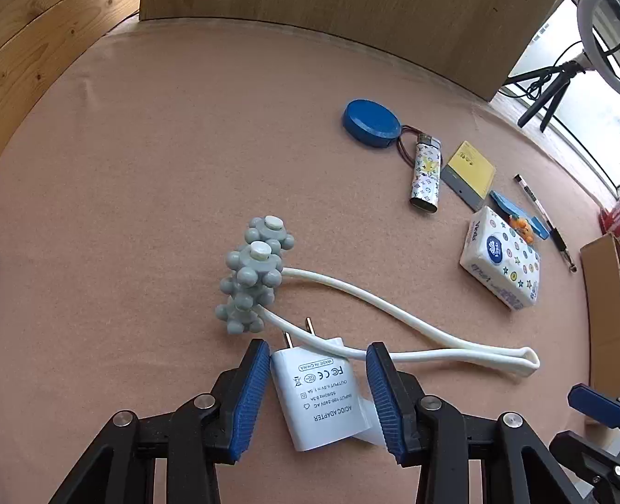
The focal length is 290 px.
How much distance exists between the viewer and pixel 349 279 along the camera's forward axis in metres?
0.165

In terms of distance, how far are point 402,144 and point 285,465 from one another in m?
0.248

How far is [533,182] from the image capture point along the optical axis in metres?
0.293

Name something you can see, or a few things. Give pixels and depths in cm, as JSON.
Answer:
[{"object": "lighter", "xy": [426, 173], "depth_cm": 20.5}, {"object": "white massager handle", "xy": [413, 322], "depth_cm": 16.1}, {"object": "tissue pack", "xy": [501, 257], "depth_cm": 17.2}, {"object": "blue lid", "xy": [372, 122], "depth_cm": 21.1}, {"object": "white charger", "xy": [319, 396], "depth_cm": 10.7}]

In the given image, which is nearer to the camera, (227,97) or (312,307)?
(312,307)

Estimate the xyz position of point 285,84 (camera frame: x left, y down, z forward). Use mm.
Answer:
(23, -151, 224)

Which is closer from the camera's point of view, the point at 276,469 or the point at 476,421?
the point at 476,421

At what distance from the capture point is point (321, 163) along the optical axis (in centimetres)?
19.5

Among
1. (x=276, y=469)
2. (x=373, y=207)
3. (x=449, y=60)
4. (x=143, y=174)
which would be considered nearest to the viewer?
(x=276, y=469)

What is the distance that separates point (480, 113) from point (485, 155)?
0.096 m

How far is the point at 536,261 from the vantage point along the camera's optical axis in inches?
7.30

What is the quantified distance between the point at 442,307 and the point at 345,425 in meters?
0.107

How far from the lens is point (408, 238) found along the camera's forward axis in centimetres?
18.8

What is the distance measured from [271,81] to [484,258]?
22.7 centimetres

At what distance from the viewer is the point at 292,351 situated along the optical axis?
116mm

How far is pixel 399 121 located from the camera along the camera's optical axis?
243 mm

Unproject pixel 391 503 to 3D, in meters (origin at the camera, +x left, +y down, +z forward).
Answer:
(-0.048, 0.148, 0.115)

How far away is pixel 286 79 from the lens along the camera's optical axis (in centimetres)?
22.8
